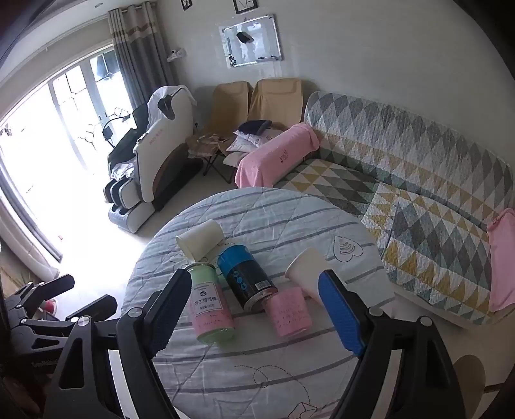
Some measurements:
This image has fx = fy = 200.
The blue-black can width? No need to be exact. Around 0.06 metres.
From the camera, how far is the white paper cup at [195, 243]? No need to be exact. Around 0.38 metres.
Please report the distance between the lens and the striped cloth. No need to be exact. Around 0.24 metres.
